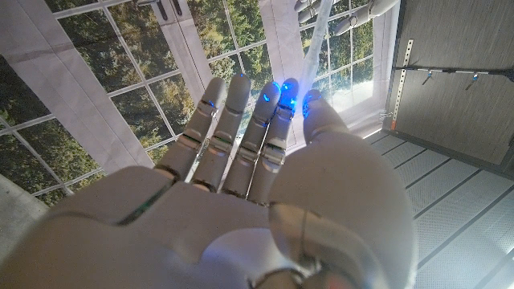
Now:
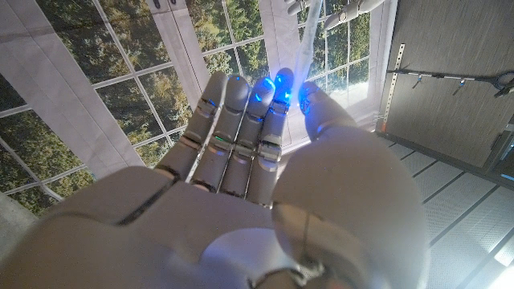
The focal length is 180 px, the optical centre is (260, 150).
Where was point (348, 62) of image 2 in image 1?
[352, 61]
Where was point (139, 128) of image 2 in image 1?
[150, 133]
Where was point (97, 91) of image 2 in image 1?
[112, 99]
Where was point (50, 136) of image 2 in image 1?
[71, 142]
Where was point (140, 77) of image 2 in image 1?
[150, 85]
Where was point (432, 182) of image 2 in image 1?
[445, 181]
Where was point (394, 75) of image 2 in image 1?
[403, 71]
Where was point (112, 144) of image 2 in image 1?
[126, 148]
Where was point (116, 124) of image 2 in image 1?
[129, 129]
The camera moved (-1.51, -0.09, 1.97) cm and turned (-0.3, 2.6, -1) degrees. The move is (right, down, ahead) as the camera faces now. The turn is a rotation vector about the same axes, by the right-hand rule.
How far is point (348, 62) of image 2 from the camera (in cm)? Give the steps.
Same point in image 1: (352, 61)
Lens distortion: small, but non-square pixels can throw off triangulation
Depth by eye ≈ 84.8 cm
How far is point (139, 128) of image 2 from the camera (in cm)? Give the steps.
Same point in image 1: (150, 133)
Lens distortion: small
Corrected for the turn = (150, 133) rotated by (0.3, -2.6, 1) degrees = (139, 129)
Disparity in y = 129 - 128 = 1 px, too small to triangulate
Depth by eye ≈ 61.5 cm
